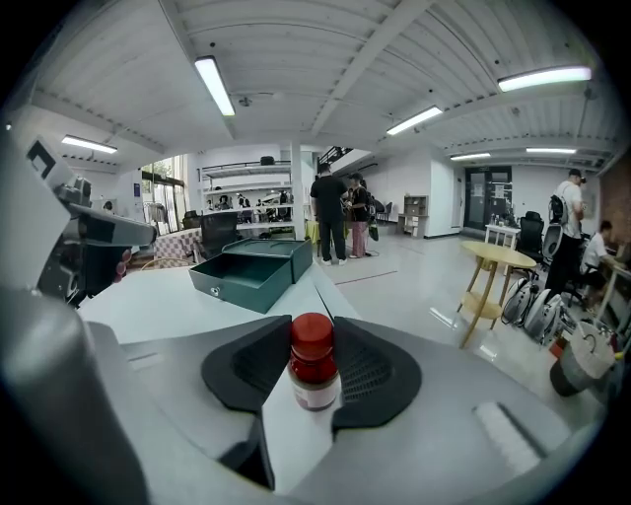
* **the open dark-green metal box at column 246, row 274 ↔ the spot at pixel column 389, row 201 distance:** 6.3 metres
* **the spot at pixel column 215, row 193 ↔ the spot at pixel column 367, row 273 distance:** 3.5 metres
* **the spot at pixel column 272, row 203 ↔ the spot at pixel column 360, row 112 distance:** 2.8 metres
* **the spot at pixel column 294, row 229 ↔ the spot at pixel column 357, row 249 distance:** 1.9 metres
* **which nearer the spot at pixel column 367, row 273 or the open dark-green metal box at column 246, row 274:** The open dark-green metal box at column 246, row 274
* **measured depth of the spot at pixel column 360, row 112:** 2.5 metres
